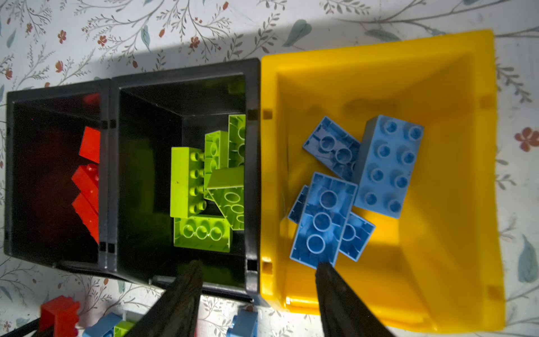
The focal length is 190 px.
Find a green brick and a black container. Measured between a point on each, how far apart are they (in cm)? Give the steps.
Green brick: pixel (201, 232), depth ~ 20.1 cm
Black container: pixel (167, 107), depth ~ 18.8 cm
Offset in the image plane ~ 12.4 cm
Depth offset = 20.1 - 18.8 = 1.3 cm
Distance = sqrt(offset in the image plane**2 + depth offset**2) = sqrt(12.4**2 + 1.3**2) = 12.5 cm
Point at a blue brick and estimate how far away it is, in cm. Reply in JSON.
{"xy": [330, 144], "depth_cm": 16.7}
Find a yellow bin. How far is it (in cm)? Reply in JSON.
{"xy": [425, 276], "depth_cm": 13.4}
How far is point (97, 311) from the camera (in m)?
0.241
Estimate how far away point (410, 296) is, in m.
0.141
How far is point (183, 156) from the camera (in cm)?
18.2
